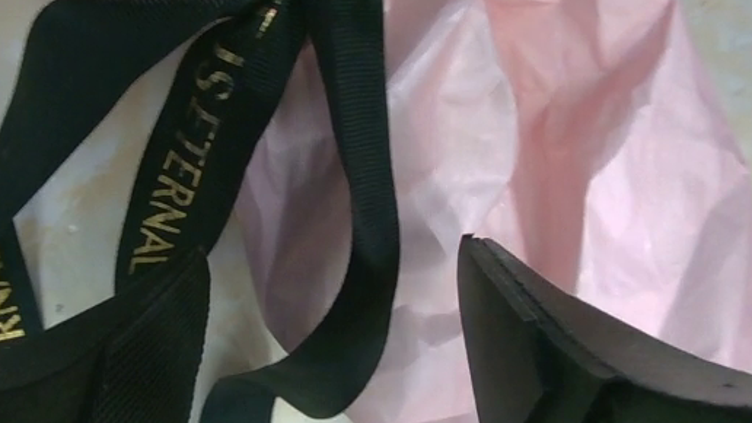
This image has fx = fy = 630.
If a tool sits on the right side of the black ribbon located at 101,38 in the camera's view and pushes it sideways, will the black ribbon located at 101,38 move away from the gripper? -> Yes
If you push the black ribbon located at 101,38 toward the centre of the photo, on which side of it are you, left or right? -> Left
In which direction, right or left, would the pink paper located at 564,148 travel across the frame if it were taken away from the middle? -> Right
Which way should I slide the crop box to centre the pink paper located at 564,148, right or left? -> Right
